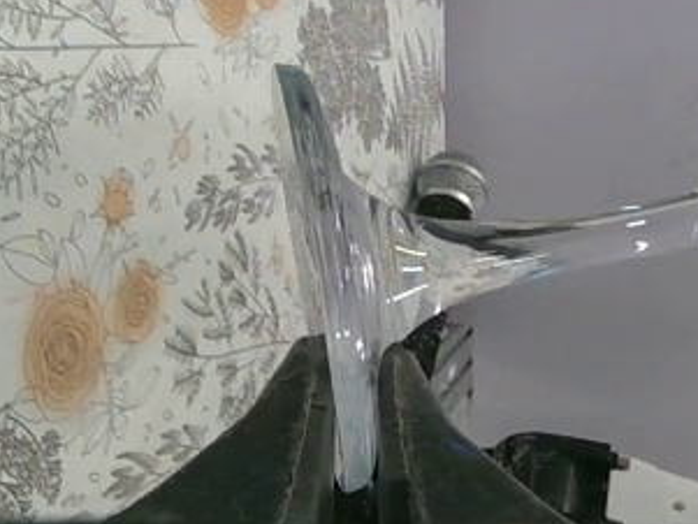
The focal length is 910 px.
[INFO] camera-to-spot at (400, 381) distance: 12.4 centimetres.
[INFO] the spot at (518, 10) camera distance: 75.4 centimetres.
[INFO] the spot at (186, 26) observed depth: 34.8 centimetres.
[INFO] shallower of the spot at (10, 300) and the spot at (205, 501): The spot at (205, 501).
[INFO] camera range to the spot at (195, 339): 36.3 centimetres.
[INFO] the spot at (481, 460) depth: 9.5 centimetres.
